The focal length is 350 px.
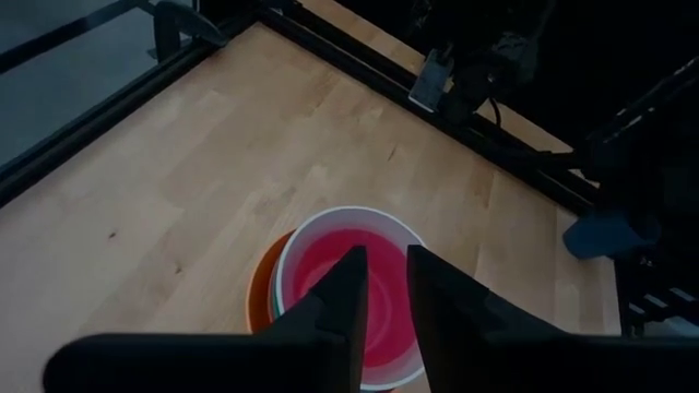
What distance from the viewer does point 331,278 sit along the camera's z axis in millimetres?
80

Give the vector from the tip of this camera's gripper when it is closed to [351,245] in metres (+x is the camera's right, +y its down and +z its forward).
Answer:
(-0.011, 0.024, 0.228)

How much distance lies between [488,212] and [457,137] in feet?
0.471

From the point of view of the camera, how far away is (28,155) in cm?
32.7

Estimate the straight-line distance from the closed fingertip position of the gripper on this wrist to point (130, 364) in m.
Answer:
0.082

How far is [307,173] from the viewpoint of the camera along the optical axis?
1.501 feet

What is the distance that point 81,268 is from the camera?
12.29 inches

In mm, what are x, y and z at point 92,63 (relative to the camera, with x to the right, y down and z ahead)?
(-1003, -525, 1348)

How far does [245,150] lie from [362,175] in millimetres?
157

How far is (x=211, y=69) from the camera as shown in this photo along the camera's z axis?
0.489 meters

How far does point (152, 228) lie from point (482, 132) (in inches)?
20.98

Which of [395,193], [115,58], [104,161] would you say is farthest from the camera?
[115,58]

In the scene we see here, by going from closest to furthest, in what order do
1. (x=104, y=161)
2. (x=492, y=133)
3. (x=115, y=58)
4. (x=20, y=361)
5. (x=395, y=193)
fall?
(x=20, y=361) → (x=104, y=161) → (x=395, y=193) → (x=492, y=133) → (x=115, y=58)

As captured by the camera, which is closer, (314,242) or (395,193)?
(314,242)

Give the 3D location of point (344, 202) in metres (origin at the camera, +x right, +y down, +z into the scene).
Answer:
(-0.010, 0.003, 0.454)

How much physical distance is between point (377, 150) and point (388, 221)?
8.56 inches

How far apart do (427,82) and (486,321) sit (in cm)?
61.9

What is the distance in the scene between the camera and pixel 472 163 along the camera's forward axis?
58.9 cm

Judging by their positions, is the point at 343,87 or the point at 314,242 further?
the point at 343,87

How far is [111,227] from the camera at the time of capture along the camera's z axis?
0.338 meters

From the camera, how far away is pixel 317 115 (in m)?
0.517

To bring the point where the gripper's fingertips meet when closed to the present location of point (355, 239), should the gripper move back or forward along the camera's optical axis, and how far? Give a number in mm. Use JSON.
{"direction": "forward", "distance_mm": 226}

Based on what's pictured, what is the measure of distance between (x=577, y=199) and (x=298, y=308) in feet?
2.260

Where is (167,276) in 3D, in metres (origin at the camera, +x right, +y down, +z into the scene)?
(-0.175, 0.073, 0.334)

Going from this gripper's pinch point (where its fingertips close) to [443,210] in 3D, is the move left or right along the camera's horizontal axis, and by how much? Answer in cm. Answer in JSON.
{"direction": "right", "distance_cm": 12.2}

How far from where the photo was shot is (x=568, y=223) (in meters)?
0.600
